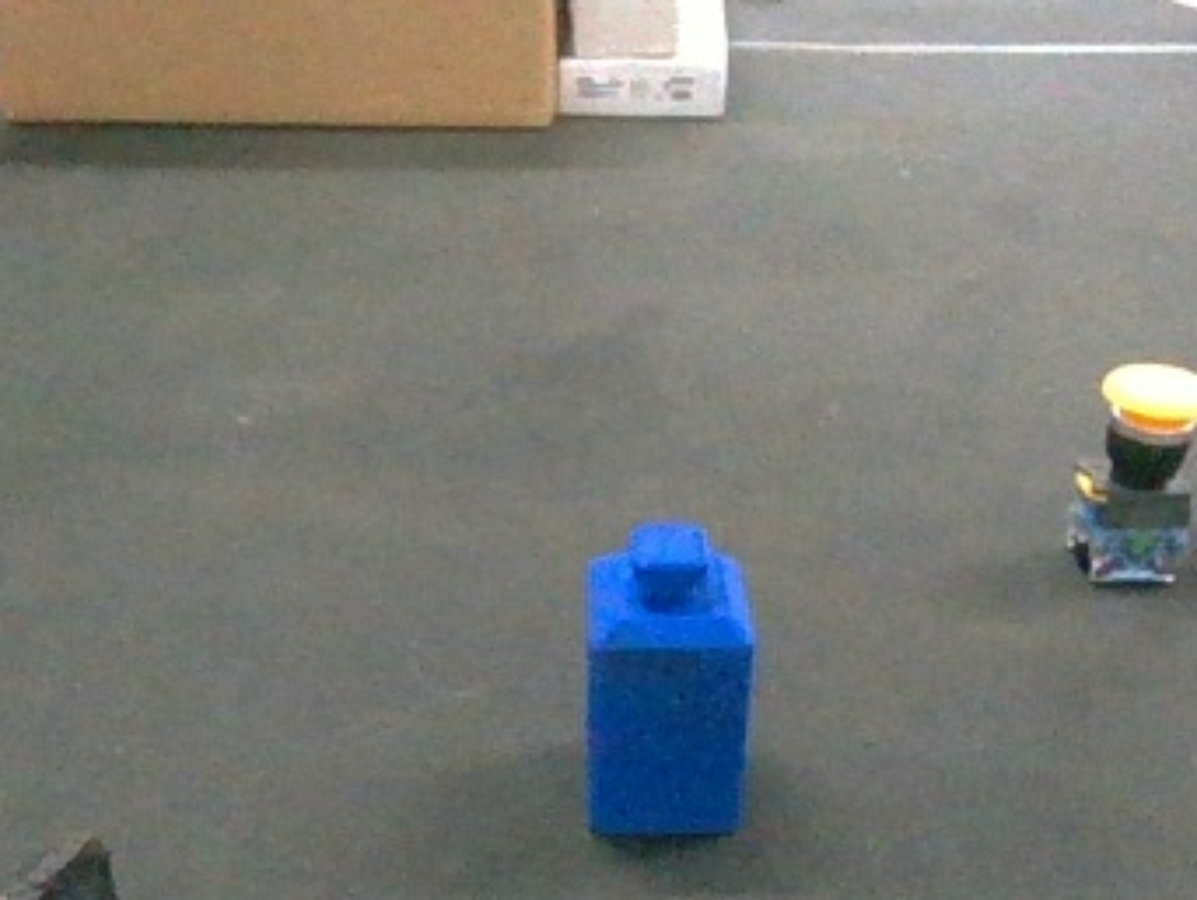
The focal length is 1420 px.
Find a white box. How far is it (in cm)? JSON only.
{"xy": [684, 89], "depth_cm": 117.1}
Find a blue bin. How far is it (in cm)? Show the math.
Pixel: (666, 600)
Edges: (589, 679), (750, 679)
Size in the image = 750 - 589 = 161 px
True size ~ 4.5 cm
Depth = focal length * true size / size in the image = 1420 * 4.5 / 161 = 39.7 cm
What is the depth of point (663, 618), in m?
0.391
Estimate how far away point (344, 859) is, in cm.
41.6
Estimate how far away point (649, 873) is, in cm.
41.1
